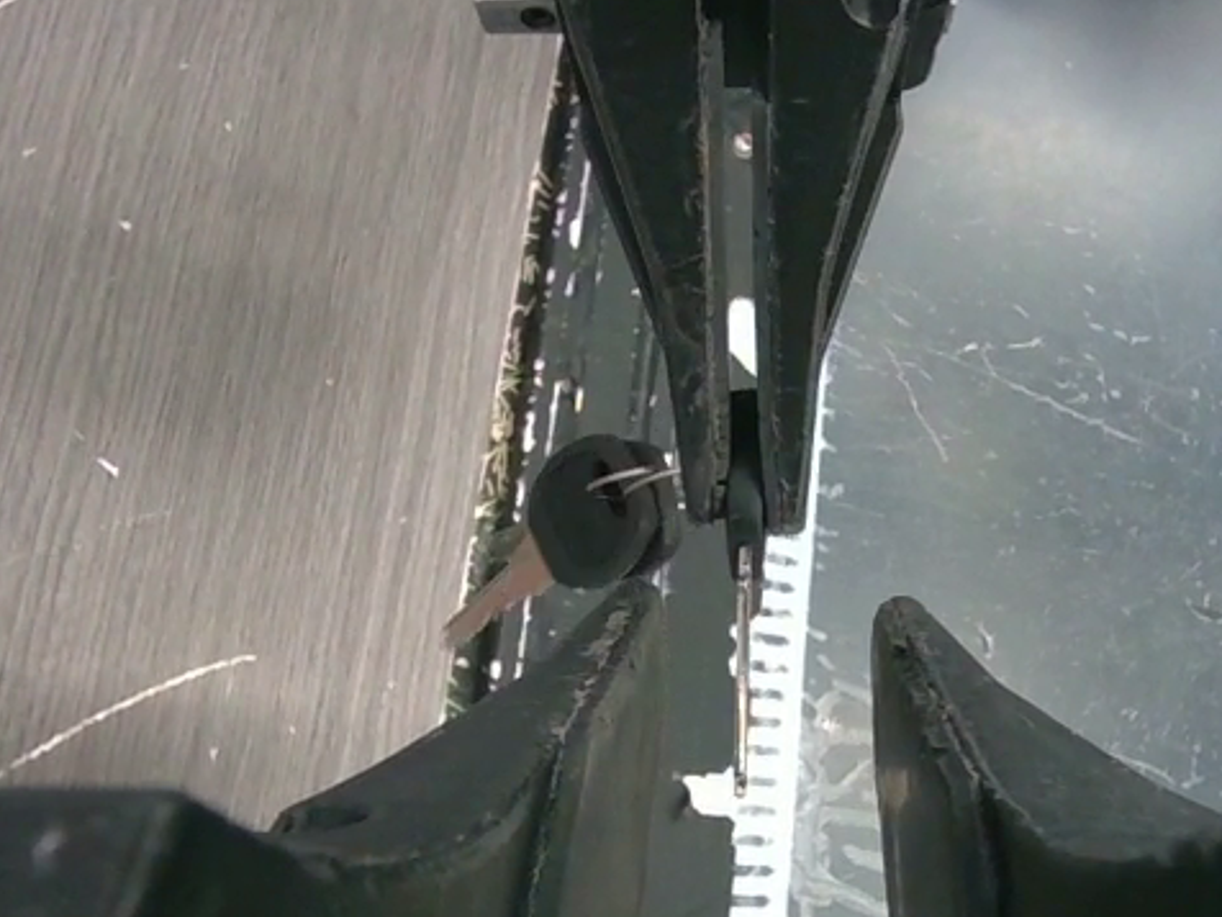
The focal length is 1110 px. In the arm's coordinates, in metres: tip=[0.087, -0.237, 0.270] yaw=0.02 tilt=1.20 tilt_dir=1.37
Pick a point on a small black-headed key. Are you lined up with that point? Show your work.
Small black-headed key: at (599, 535)
Where the gripper would land, going straight down: (380, 709)
Offset right in the image ≈ -0.003 m
Offset up in the image ≈ 0.020 m
Image right, in the arm's axes = (cos(yaw), sin(yaw)) = (cos(0.02), sin(0.02)) = (1.000, 0.020)
Image up, in the arm's axes = (-sin(yaw), cos(yaw)) = (-0.020, 1.000)
Move = offset right * image right + offset up * image up = -0.003 * (1.000, 0.020) + 0.020 * (-0.020, 1.000) = (-0.003, 0.020) m
New position = tip + move = (0.087, -0.237) + (-0.003, 0.020) = (0.084, -0.217) m
Length of the move = sqrt((-0.003)^2 + 0.020^2) = 0.02022 m
Lined up (within 0.02 m)? 0.02022 >= 0.02, so no
